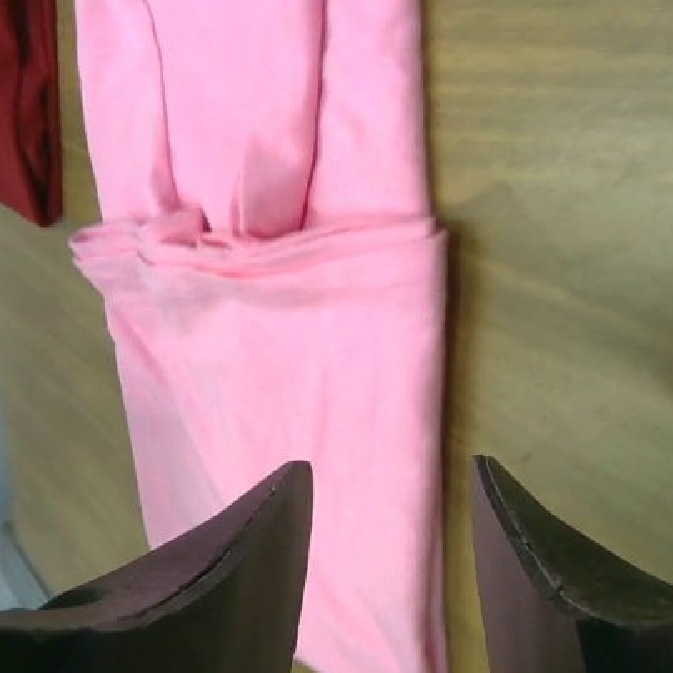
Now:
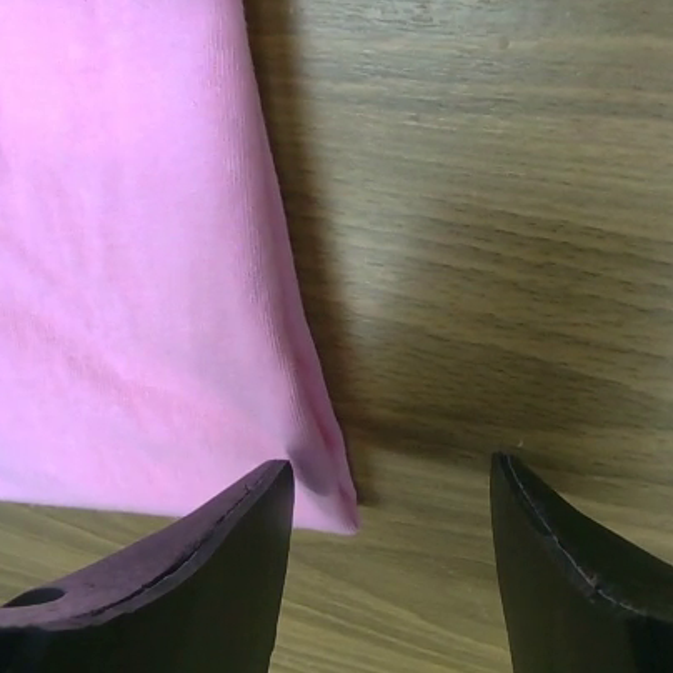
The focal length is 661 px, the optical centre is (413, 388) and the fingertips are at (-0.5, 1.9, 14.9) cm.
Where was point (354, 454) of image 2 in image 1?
out of view
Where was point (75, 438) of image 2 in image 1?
[309, 627]
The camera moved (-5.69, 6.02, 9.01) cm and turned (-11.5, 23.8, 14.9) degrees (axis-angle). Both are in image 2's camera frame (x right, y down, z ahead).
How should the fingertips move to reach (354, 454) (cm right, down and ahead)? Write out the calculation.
In image 1: out of view, so can't triangulate
Depth by eye ≈ 16.3 cm
Right of the camera = (x - centre x) × depth / focal length = (354 - 413) × 16.3 / 661 = -1.5 cm
Down from the camera = (y - centre y) × depth / focal length = (454 - 388) × 16.3 / 661 = 1.6 cm
Offset = (right, down, depth) - fingertips = (-1.5, 1.6, 16.3) - (-0.5, 1.9, 14.9) = (-1.0, -0.3, 1.4) cm
Would the fingertips close on that exact spot? maybe
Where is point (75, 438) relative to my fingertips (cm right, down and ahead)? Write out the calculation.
In image 1: (309, 627)
Lens distortion: small
With the camera's turn undone = (309, 627) rotated by (11.5, -23.8, -14.9) degrees = (66, 566)
Disparity in y = 566 - 438 = 128 px
Pixels from centre = 566 - 388 = 178 px
Depth = (focal length × move down - pixels from centre × move ahead) / disparity = (661 × 6.02 - 178 × 9.01) / 128 = (3979.22 - 1603.78) / 128 = 2375.44 / 128 = 18.6 cm
Right of the camera = (x - centre x) × depth / focal length = (75 - 413) × 18.6 / 661 = -9.5 cm
Down from the camera = (y - centre y) × depth / focal length = (438 - 388) × 18.6 / 661 = 1.4 cm
Offset = (right, down, depth) - fingertips = (-9.5, 1.4, 18.6) - (-0.5, 1.9, 14.9) = (-9.0, -0.5, 3.7) cm
Would the fingertips close on that exact spot? no
